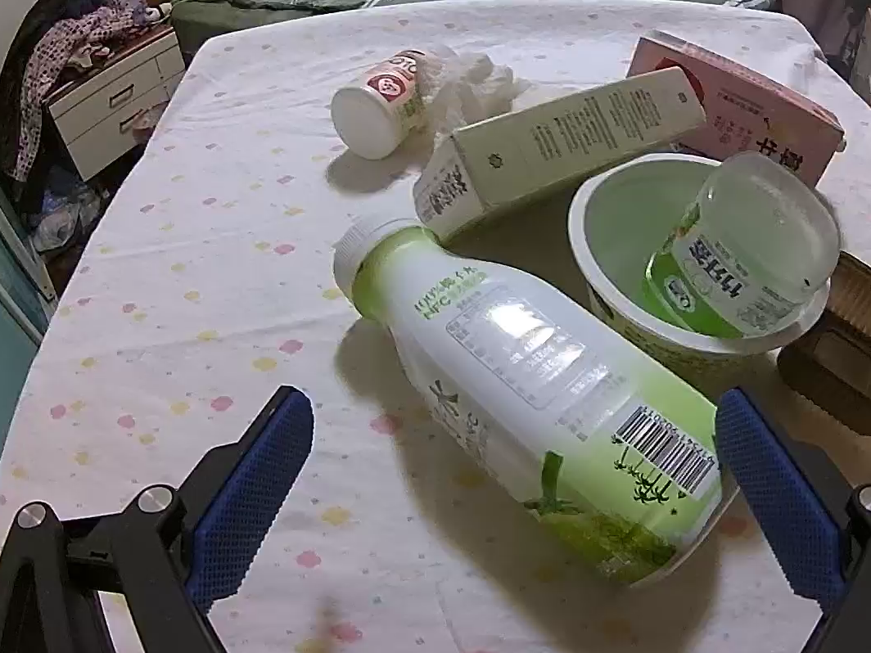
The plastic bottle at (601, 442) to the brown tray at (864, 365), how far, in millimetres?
It's about 154 millimetres.

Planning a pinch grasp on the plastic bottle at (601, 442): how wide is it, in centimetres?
About 5.2 centimetres, judging by the image.

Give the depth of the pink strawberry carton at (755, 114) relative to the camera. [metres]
0.236 metres.

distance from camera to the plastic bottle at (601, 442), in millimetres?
The depth is 110 millimetres.

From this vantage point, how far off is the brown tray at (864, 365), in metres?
0.179 metres or so.

